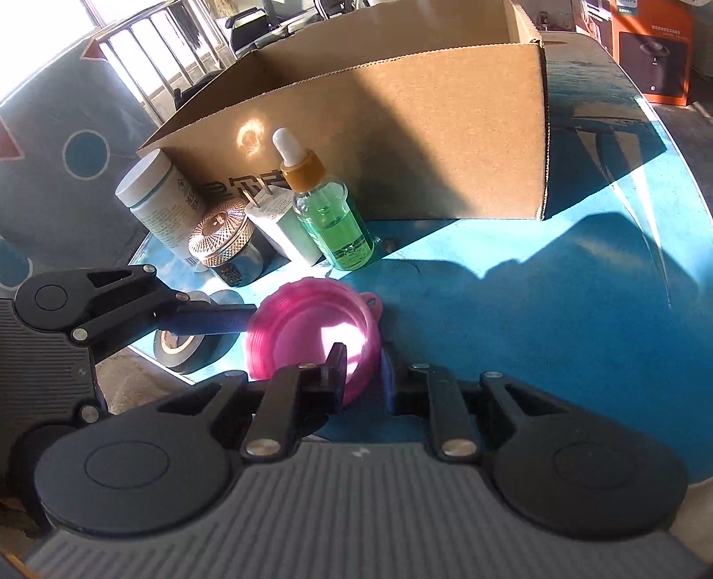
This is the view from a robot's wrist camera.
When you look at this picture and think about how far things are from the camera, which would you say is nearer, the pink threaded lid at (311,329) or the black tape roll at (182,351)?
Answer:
pink threaded lid
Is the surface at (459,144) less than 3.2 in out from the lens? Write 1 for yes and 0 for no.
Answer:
0
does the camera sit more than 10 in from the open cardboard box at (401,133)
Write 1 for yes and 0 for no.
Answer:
0
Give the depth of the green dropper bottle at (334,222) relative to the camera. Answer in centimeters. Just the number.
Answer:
18.2
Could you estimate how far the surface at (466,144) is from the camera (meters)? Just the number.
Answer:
0.156
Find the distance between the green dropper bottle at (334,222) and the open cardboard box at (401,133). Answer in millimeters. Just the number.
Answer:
60
